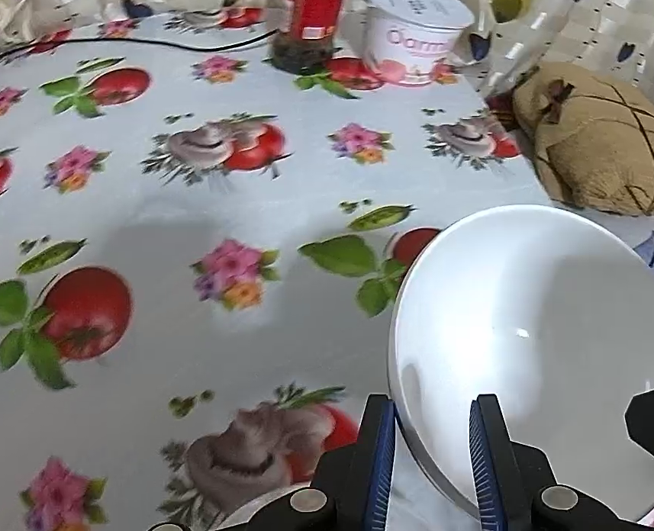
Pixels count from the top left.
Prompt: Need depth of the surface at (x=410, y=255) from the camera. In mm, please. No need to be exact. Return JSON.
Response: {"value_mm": 334}

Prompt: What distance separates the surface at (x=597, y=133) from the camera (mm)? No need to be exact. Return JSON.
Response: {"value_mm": 546}

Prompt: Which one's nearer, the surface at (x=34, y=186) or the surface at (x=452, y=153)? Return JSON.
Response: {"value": "surface at (x=34, y=186)"}

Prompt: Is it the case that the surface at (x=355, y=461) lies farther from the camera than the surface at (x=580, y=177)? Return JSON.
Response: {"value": false}

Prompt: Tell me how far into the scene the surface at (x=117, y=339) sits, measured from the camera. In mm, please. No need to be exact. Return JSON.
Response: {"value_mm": 268}

